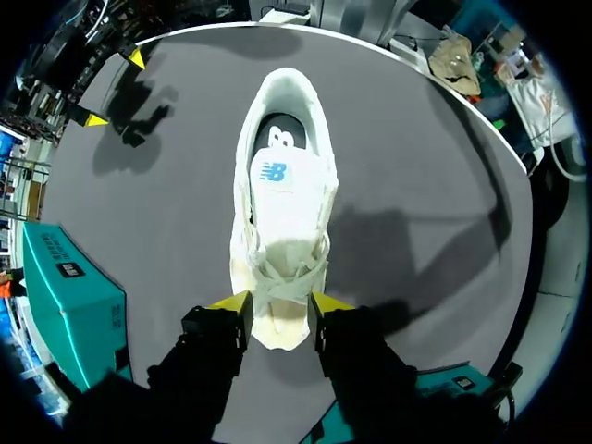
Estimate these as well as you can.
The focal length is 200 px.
Question: If I'm looking through this camera, how far away is the spot at x=125, y=243, in cm? Digits only.
Answer: 23.6

Question: Find the distance between the spot at x=182, y=164 and the camera. Measure in cm. Digits only.
Answer: 24.6

Question: So is the spot at x=415, y=112 further from the camera than 20 centimeters, would you say? Yes or no?
Answer: yes

Question: Does the spot at x=363, y=185 fall at a range of less than 20 centimeters from the camera? Yes or no?
Answer: no

Question: How far away from the viewer does the spot at x=210, y=210 sit, in cm? Digits only.
Answer: 24.2

Question: Would you say the spot at x=172, y=97 lies more than 60 centimeters from where the camera is? Yes or no?
Answer: no

Question: From where this photo was taken, how far away is the spot at x=177, y=197, in cm? Digits only.
Answer: 24.2

